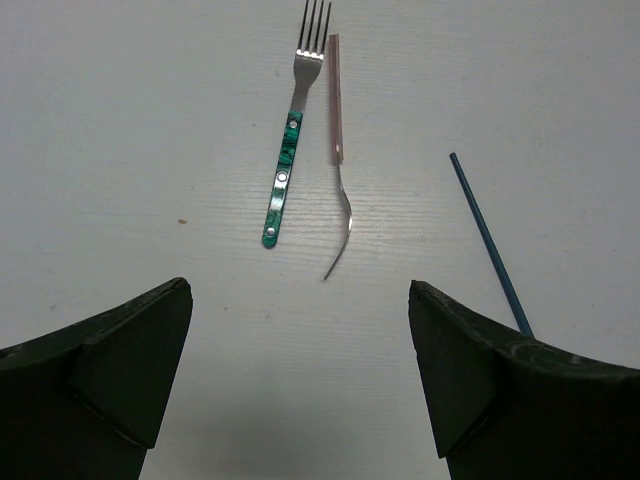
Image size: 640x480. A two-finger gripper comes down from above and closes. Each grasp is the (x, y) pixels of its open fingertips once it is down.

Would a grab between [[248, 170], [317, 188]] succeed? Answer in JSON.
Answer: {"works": true}

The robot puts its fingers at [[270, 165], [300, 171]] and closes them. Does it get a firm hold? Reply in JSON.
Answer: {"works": true}

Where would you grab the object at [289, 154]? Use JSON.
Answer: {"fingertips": [[262, 173], [303, 181]]}

